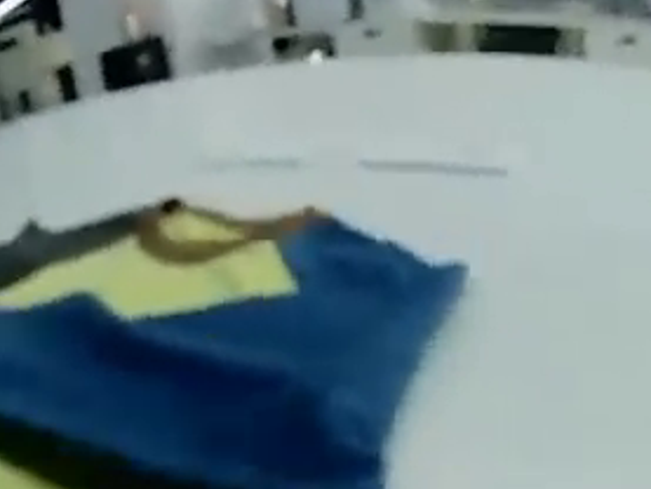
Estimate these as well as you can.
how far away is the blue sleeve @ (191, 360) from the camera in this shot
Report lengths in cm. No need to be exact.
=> 19 cm.
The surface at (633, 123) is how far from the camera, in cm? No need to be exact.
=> 43 cm.
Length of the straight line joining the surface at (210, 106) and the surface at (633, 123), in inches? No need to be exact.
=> 23 in.
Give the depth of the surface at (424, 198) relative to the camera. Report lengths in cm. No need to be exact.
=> 32 cm.
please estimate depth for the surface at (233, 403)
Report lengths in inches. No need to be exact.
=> 7 in.
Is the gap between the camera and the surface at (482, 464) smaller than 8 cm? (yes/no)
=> No.
